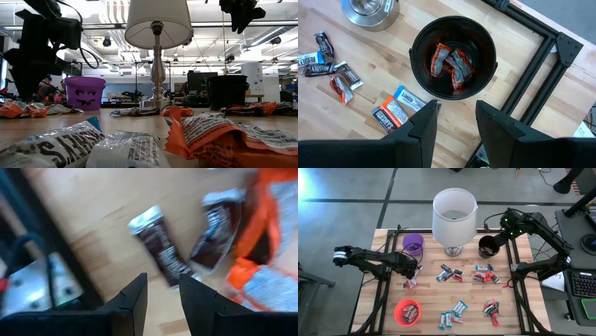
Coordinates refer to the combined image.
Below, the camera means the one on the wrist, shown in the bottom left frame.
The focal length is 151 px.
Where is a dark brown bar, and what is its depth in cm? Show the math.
Pixel: (160, 254)
Opposite edges: (141, 213), (177, 286)
Apparent span = sqrt((177 - 141)^2 + (286 - 213)^2) = 81 px
Physical span ≈ 7.3 cm
Distance = focal length * physical span / apparent span = 151 * 7.3 / 81 = 13.6 cm
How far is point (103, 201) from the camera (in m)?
0.139
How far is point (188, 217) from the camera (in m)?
0.129
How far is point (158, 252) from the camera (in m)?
0.134
